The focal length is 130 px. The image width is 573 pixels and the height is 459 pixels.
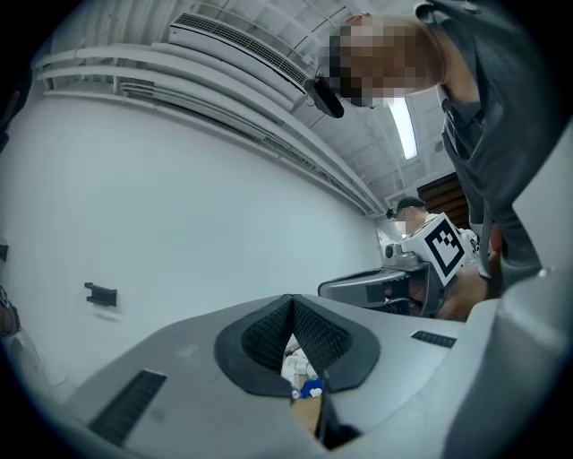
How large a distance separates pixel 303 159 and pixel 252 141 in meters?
0.724

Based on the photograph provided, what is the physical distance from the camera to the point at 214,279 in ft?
2.509

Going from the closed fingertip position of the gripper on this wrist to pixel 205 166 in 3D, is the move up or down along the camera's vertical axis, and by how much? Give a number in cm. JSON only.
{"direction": "up", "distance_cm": 56.1}

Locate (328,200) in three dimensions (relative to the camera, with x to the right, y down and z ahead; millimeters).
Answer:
(626, -449, 2041)

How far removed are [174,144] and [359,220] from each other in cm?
319.3

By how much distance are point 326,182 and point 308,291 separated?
147.6 centimetres

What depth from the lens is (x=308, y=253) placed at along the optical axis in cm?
138.6

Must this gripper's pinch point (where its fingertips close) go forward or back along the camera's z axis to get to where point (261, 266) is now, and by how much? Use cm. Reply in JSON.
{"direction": "forward", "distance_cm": 89.7}

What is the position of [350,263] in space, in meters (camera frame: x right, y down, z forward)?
(0.955, 0.523, 1.930)

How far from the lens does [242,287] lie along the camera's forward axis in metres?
0.859

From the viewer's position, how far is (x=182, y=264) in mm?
670

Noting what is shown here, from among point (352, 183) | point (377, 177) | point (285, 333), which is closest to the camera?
point (285, 333)

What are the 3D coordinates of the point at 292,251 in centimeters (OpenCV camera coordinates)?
(4.0, 21.1, 125.4)

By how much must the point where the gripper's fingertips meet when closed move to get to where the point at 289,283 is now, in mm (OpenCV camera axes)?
(5, 420, 1008)

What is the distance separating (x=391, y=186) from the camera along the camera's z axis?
2399 millimetres

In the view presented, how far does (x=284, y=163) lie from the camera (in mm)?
1597

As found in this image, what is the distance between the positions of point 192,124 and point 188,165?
530 mm

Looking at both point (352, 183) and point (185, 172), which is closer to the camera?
point (185, 172)

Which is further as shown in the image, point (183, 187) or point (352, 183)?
point (352, 183)

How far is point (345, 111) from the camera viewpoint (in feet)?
3.958

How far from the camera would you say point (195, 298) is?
657mm

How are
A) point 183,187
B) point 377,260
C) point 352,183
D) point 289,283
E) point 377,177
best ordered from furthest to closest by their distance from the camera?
point 377,260
point 377,177
point 352,183
point 289,283
point 183,187

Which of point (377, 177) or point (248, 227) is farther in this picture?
point (377, 177)

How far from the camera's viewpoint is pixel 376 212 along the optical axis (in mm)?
2870

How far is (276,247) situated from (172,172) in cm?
100.4

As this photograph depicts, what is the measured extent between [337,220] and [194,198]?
185.6cm

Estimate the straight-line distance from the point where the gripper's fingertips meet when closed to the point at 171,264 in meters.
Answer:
0.873
